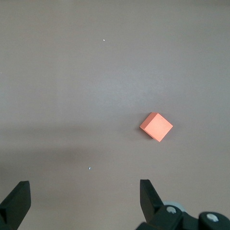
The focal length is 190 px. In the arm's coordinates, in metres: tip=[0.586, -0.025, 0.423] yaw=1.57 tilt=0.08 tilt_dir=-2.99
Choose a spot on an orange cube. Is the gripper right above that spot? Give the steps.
Orange cube: at (156, 126)
Going straight down, the gripper lands at: (94, 129)
Error right in the picture ≈ 0.178 m
Error up in the picture ≈ 0.012 m
Picture right, in the arm's axes = (cos(yaw), sin(yaw)) = (cos(1.57), sin(1.57)) = (0.001, 1.000)
Picture up, in the arm's axes = (-sin(yaw), cos(yaw)) = (-1.000, 0.001)
Move = error right * picture right + error up * picture up = 0.178 * (0.001, 1.000) + 0.012 * (-1.000, 0.001) = (-0.012, 0.178) m
New position = tip + move = (0.586, -0.025) + (-0.012, 0.178) = (0.574, 0.153) m
Length of the move = sqrt((-0.012)^2 + 0.178^2) = 0.178 m
Lined up (within 0.02 m)? 0.178 >= 0.02, so no
